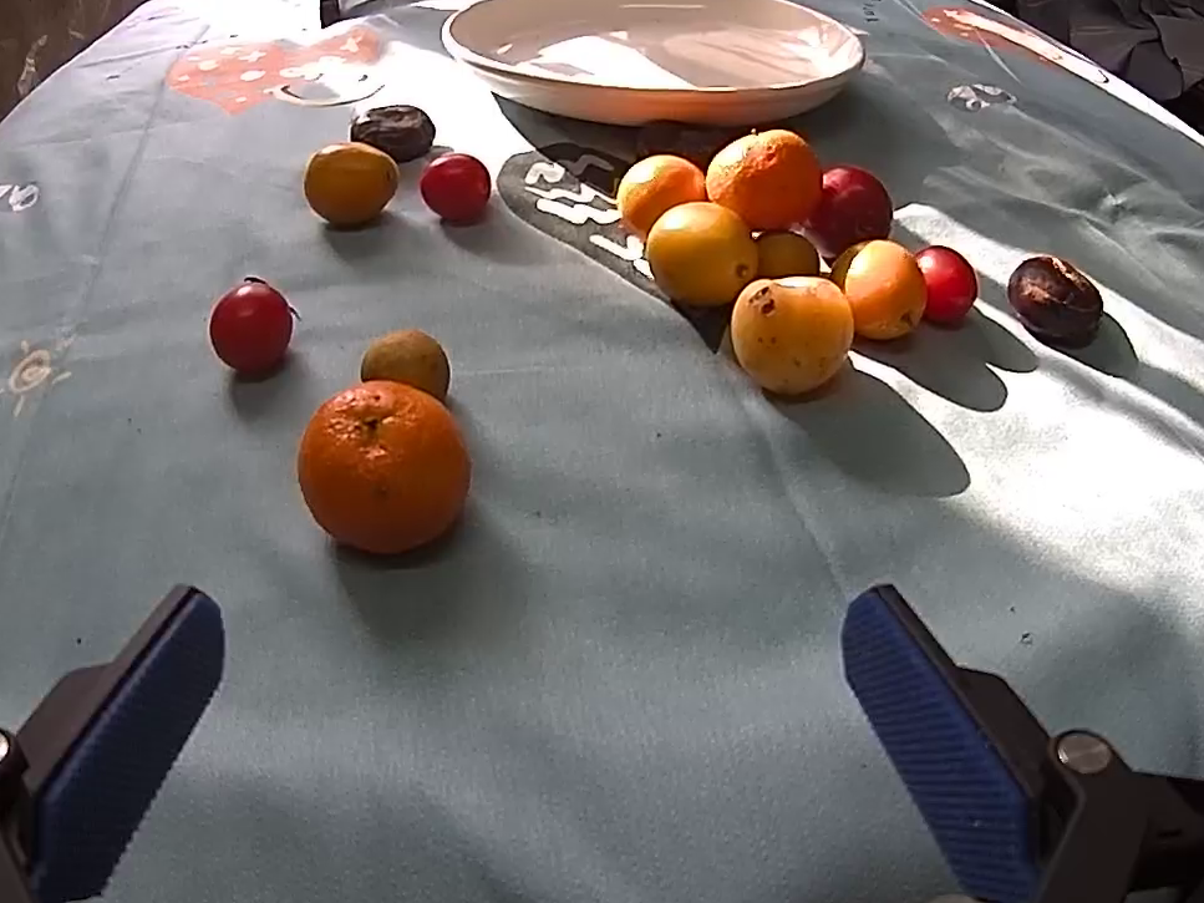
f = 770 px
At which pixel can you see a yellow-orange fruit, and how far away, in centimetres?
(351, 183), 31.7cm
For the smooth red plum located at (252, 326), is its width over 1cm?
yes
At which pixel can you see a plate, and how far away, in centimetres?
(653, 62), 45.0cm
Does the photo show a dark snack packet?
no
